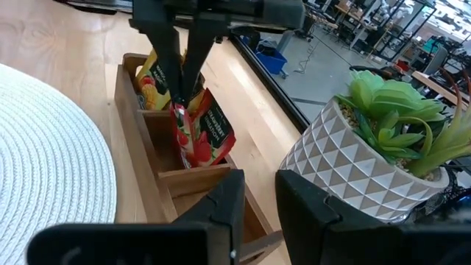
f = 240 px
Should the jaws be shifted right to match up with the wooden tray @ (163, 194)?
nope
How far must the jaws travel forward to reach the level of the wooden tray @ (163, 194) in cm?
4.8 centimetres
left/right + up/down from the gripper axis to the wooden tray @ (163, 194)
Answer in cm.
left by 6.4 centimetres / down by 4.5 centimetres
